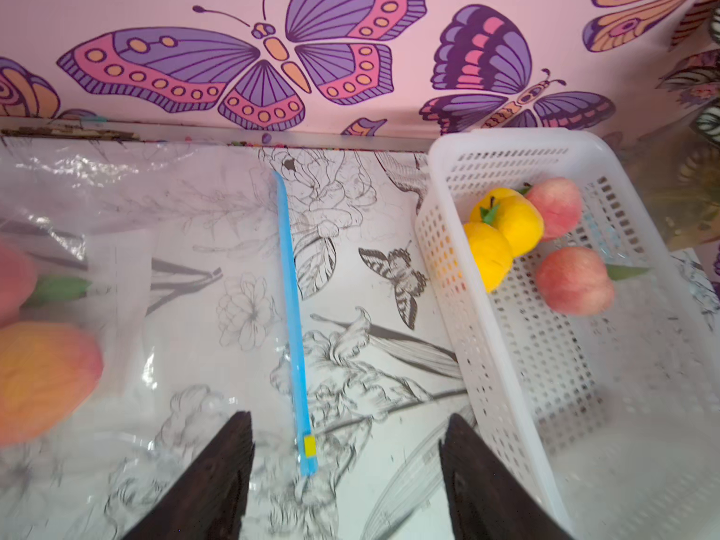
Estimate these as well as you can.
Say whether the white basket seen at (614,423) is less than 0.2 meters from the pincer tips. Format: JSON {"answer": false}
